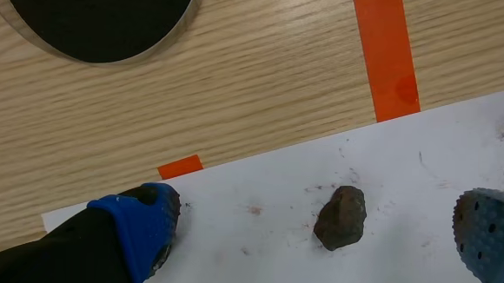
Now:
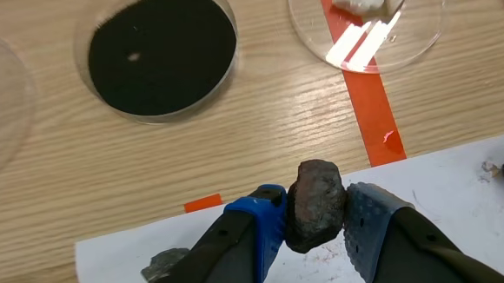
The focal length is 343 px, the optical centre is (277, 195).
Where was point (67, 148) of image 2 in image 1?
[3, 100]
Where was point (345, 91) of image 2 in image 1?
[352, 17]
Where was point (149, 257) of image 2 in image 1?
hidden
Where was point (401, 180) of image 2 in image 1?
[409, 138]
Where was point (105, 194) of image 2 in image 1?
[64, 156]
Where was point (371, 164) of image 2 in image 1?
[377, 118]
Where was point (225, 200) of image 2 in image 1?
[203, 162]
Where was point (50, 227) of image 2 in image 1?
[11, 194]
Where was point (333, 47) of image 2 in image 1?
out of view
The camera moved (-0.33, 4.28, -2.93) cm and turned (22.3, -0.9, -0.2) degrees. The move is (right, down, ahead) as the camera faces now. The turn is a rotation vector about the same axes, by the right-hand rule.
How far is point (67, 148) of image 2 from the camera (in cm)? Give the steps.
Same point in image 1: (3, 100)
Lens distortion: small
With the camera's turn undone = (3, 100) rotated by (-22.3, 0.9, 0.2) degrees = (20, 235)
Disparity in y = 235 - 148 = 87 px
Pixels from centre = 235 - 195 = 40 px
Depth = (focal length * move down - pixels from centre * move ahead) / disparity = (343 * 4.28 - 40 * (-2.93)) / 87 = (1468.04 - (-117.2)) / 87 = 1585.24 / 87 = 18.2 cm
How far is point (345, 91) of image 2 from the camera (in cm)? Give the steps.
Same point in image 1: (352, 17)
Lens distortion: small
With the camera's turn undone = (352, 17) rotated by (-22.3, 0.9, 0.2) degrees = (350, 164)
Disparity in y = 164 - 91 = 73 px
Pixels from centre = 164 - 195 = -31 px
Depth = (focal length * move down - pixels from centre * move ahead) / disparity = (343 * 4.28 - (-31) * (-2.93)) / 73 = (1468.04 - 90.83) / 73 = 1377.21 / 73 = 18.9 cm
